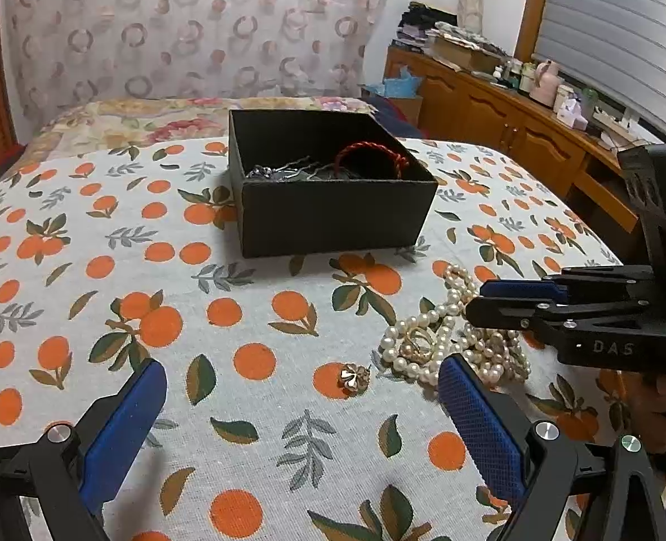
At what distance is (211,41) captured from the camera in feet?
5.185

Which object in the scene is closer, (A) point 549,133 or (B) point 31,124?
(A) point 549,133

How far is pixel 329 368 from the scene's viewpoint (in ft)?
0.567

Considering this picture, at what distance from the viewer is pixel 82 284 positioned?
0.571 ft

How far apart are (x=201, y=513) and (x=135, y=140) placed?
111.0 cm

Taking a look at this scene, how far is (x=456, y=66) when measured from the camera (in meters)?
1.559

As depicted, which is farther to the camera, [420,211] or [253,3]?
[253,3]

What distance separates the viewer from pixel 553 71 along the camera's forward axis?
1276 millimetres

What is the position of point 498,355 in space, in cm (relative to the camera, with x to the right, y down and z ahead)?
(10.2, 5.2, 19.1)

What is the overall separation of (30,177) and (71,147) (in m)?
0.754

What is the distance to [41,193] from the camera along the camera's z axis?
229 millimetres

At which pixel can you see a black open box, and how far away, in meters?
(332, 212), 0.211 meters

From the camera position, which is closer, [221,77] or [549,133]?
[549,133]

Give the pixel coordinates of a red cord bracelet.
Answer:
(372,156)

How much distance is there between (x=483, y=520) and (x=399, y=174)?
232 mm

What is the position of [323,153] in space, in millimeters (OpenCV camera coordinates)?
(-8, -108, 307)

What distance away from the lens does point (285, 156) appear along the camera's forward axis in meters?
0.298

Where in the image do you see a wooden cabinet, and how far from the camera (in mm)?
[501, 116], 1389 mm

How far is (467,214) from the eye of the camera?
12.40 inches

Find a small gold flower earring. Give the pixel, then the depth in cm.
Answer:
(355,378), 16.8 cm

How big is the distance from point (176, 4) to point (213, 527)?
2138 millimetres
